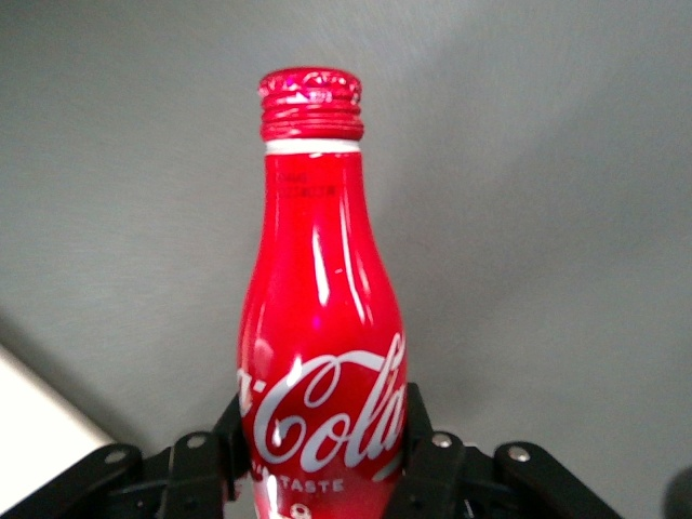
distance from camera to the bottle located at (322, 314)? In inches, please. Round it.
About 4 inches.

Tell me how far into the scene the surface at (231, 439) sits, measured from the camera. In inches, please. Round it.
The camera is 5 inches from the surface at (231, 439).

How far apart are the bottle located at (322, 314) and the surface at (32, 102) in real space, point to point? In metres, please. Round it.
About 0.20 metres.

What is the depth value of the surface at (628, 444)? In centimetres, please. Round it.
25 centimetres or so.

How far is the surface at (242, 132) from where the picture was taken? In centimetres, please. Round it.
That's 21 centimetres.

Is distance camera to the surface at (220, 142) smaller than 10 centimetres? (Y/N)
N

